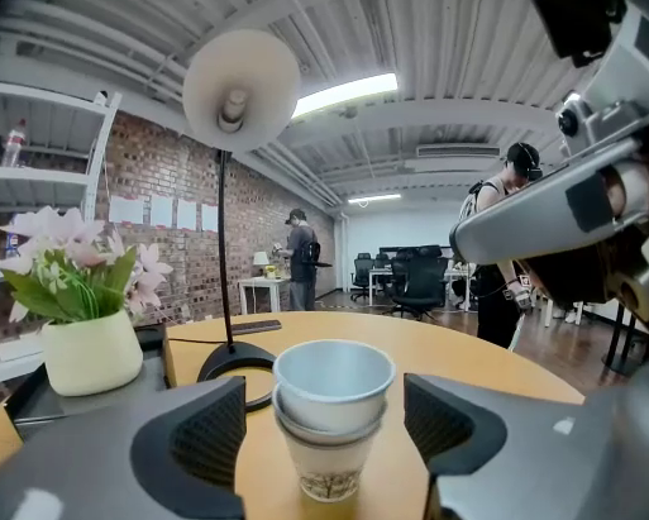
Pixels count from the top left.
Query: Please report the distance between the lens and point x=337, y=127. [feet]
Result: 7.5 ft.
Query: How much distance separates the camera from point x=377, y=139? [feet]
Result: 9.4 ft.
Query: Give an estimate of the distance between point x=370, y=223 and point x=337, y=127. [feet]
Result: 10.4 ft.
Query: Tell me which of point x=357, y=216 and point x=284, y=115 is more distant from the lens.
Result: Point x=357, y=216.
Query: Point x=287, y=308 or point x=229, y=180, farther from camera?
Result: Point x=287, y=308.
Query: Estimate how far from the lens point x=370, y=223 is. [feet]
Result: 17.0 ft.
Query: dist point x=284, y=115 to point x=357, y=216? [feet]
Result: 17.2 ft.
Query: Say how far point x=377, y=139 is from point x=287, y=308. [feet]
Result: 10.6 ft.
